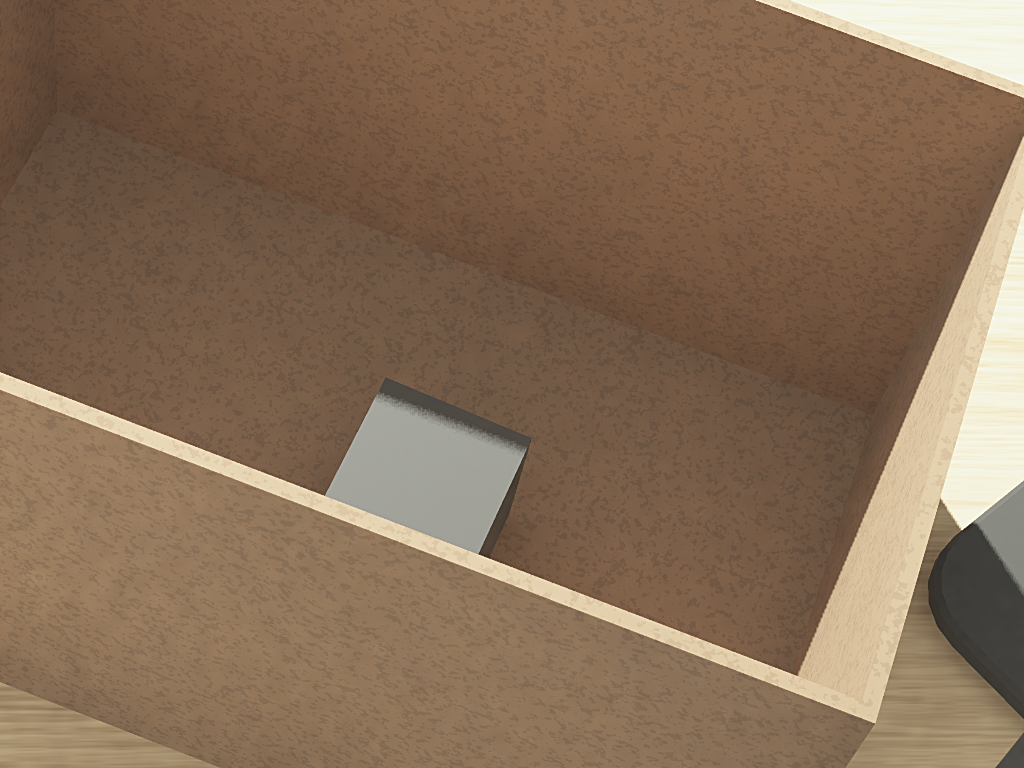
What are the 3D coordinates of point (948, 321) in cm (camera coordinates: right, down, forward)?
(12.2, -1.7, 67.5)

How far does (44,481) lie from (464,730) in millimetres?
127

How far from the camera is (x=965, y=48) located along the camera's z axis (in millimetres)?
892

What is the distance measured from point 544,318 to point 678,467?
0.225ft

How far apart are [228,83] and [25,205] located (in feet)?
0.268

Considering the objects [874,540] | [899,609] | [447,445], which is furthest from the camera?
[447,445]

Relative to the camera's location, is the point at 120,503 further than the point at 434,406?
No

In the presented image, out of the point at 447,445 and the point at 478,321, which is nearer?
the point at 447,445

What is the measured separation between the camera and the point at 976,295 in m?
0.631

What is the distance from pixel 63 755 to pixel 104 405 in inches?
4.59

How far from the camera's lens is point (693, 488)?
2.536 feet

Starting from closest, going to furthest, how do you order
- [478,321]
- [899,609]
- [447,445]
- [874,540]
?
[899,609], [874,540], [447,445], [478,321]

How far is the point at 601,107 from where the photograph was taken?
28.31 inches

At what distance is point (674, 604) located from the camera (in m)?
0.750

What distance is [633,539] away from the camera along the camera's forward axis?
2.493 ft

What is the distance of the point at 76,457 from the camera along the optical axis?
1.899 ft

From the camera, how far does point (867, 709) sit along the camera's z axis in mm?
553

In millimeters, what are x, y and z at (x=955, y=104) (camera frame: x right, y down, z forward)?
(123, -77, 668)

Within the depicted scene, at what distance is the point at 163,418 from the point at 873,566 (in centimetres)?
24.2

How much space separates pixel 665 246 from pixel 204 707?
0.687 ft

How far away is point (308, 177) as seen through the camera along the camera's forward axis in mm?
797

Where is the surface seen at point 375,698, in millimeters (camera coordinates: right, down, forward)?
(-36, 82, 631)

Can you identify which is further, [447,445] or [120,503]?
[447,445]
